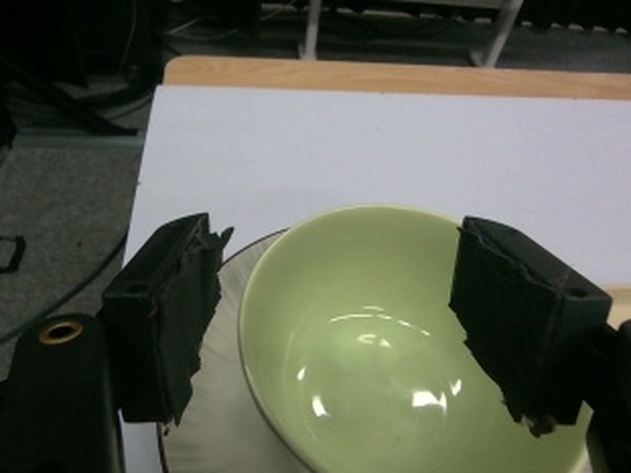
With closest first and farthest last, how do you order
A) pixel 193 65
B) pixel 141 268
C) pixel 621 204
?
pixel 141 268, pixel 621 204, pixel 193 65

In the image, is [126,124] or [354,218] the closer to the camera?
[354,218]

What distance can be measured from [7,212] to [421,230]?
1151mm

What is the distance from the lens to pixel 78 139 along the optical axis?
4.061 ft

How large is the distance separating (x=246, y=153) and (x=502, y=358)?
0.259m

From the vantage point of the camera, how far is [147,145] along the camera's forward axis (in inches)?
12.09

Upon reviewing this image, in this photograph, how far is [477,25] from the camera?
208.0cm

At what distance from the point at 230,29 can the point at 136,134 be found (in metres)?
0.531

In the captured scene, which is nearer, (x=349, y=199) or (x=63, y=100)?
(x=349, y=199)

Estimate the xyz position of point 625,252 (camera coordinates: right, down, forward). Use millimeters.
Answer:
(205, 11, 299)

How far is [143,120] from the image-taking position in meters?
1.316

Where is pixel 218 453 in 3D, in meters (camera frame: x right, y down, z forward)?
(-0.039, 0.088, 0.176)

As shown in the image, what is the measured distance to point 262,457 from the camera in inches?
7.10

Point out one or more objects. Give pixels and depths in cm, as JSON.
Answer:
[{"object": "plate", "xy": [209, 437], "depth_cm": 17.8}, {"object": "green bowl", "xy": [392, 346], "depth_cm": 21.8}]

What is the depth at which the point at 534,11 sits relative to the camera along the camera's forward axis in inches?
84.33

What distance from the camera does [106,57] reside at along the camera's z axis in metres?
1.329

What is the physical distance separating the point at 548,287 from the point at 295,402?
142mm

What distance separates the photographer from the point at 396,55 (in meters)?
1.763
